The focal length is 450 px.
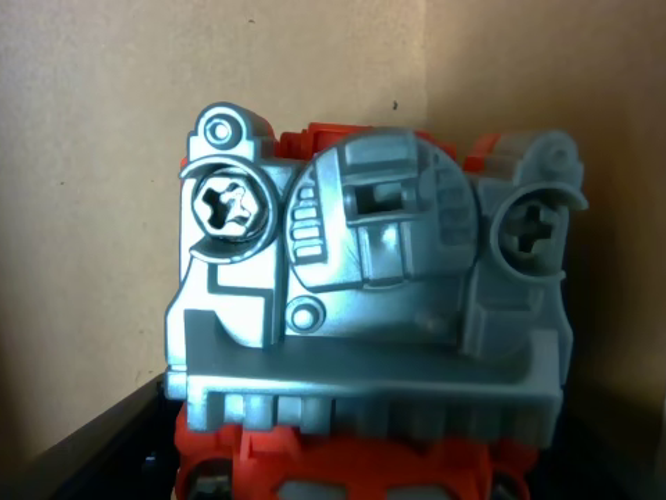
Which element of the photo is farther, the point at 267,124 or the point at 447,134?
the point at 447,134

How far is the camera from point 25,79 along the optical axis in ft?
0.377

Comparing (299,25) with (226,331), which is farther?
(299,25)

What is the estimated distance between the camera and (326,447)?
0.211ft

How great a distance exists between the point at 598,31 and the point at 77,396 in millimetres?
162

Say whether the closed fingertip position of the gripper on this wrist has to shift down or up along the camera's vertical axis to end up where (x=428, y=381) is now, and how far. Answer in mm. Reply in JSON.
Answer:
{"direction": "up", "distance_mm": 16}

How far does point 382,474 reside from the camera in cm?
6.3

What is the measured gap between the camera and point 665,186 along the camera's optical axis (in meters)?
0.069

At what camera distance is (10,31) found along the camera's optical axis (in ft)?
0.367

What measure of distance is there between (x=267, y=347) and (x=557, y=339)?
0.140ft

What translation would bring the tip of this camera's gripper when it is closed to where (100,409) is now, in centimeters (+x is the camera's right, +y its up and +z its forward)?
(-7.4, -1.5, 4.5)

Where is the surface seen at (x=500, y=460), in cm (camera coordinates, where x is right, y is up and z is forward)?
(2.7, -3.4, 7.2)

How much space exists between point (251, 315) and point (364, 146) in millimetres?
30

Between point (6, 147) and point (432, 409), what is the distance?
12.3 cm

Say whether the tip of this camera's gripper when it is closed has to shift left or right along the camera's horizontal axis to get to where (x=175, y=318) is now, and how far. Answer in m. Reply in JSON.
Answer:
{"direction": "left", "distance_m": 0.025}

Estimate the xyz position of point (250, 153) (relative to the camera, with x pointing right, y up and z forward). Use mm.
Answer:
(-12, 14, 68)

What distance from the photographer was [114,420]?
0.071 m

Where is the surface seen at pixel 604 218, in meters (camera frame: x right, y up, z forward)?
(0.049, 0.006, 0.081)

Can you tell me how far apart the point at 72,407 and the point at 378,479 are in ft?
0.377

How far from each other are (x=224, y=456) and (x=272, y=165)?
4.4 centimetres

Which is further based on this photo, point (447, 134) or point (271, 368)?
point (447, 134)

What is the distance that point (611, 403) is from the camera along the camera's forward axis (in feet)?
0.259

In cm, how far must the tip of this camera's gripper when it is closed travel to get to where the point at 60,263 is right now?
9.0

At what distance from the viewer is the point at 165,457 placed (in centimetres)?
7.6

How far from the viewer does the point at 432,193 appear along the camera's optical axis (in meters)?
0.064
